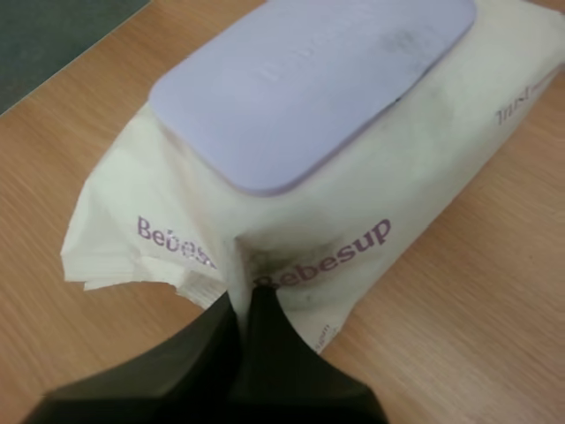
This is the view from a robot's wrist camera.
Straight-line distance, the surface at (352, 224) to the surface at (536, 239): 4.4 inches.
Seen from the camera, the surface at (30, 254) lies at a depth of 7.7 inches.
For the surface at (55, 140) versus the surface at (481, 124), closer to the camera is the surface at (481, 124).
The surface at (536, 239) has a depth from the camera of 6.5 inches.
